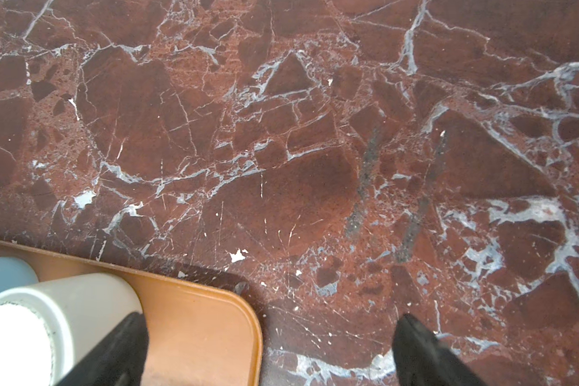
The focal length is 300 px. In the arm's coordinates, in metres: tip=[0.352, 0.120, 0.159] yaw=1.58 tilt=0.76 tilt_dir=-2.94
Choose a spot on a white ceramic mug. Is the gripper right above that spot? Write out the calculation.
White ceramic mug: pixel (33, 331)
Going straight down, the gripper lands at: (295, 279)
Error right in the image: about -0.146 m
Error up in the image: about -0.021 m
Image right, in the arm's axes = (cos(yaw), sin(yaw)) = (cos(1.58), sin(1.58)) = (-0.009, 1.000)
Image up, in the arm's axes = (-sin(yaw), cos(yaw)) = (-1.000, -0.009)
Move = error right * image right + error up * image up = -0.146 * (-0.009, 1.000) + (-0.021) * (-1.000, -0.009) = (0.022, -0.146) m
Goal = tip + move = (0.352, 0.120) + (0.022, -0.146) = (0.374, -0.026) m
Length of the move = sqrt(0.022^2 + (-0.146)^2) = 0.148 m
Lined up (within 0.02 m)? 0.148 >= 0.02, so no
